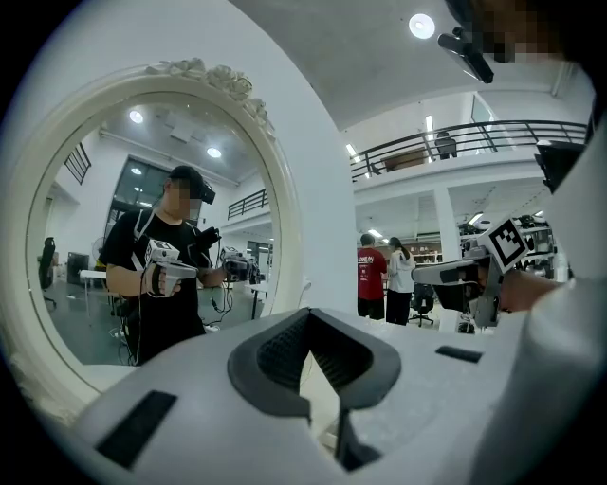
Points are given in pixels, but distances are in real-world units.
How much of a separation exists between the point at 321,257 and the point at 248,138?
0.382m

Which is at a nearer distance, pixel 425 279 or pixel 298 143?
pixel 425 279

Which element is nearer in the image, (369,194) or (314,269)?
(314,269)

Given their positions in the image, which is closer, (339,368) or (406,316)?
(339,368)

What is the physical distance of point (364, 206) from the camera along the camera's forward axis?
113.13 inches

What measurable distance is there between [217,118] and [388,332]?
0.443 m

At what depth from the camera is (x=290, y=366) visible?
77 mm

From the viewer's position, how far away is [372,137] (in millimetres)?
3566

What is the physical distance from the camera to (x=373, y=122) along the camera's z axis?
10.144 ft

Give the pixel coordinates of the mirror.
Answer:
(161, 219)

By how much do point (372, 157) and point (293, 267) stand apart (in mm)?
3382

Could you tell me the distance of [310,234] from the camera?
39.7 centimetres

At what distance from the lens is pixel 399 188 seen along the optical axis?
2199 millimetres

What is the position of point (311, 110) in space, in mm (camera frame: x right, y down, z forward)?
(25, -572, 501)

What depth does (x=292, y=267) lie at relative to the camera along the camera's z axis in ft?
1.061

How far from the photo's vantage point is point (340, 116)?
3.143m

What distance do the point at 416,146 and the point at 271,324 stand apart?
3.629 metres

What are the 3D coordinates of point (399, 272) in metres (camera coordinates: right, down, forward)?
(1.349, 0.471, 1.810)
